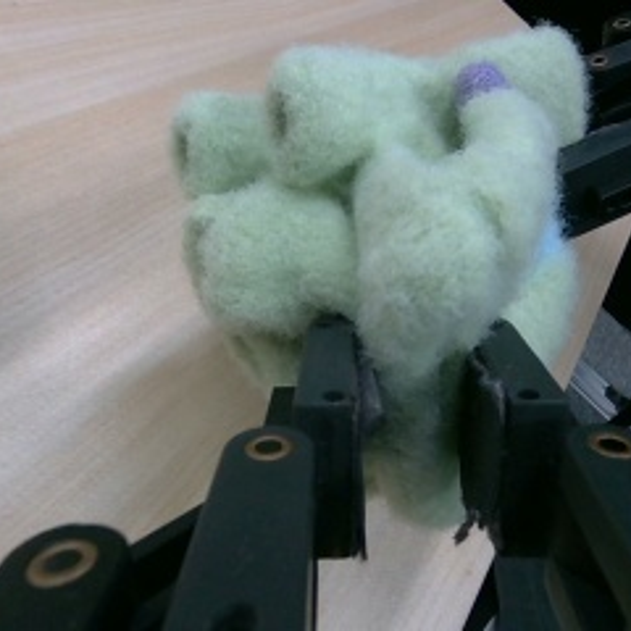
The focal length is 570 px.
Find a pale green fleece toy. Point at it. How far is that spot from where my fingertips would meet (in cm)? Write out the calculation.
Where the fingertips would meet: at (408, 353), depth ≈ 11.4 cm
Pale green fleece toy: at (369, 177), depth ≈ 8.7 cm
Forward = object depth - fingertip depth = 8.7 - 11.4 = -2.7 cm
Right of the fingertips ≈ -0.8 cm
Down from the fingertips ≈ -2.8 cm
Total distance = √(forward² + right² + down²) = √((-2.7)² + (-0.8)² + (-2.8)²) = 4.0 cm
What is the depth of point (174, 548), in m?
0.07
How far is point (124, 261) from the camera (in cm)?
16.2
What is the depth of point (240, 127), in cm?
9.7
